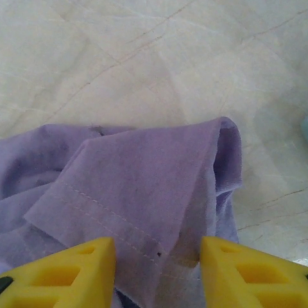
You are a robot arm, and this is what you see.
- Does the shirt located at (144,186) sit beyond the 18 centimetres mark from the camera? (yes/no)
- no
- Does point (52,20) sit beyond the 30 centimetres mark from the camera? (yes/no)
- no
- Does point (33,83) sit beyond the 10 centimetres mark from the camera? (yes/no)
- yes
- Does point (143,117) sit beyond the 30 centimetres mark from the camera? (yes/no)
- no
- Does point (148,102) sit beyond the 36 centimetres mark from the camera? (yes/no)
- no
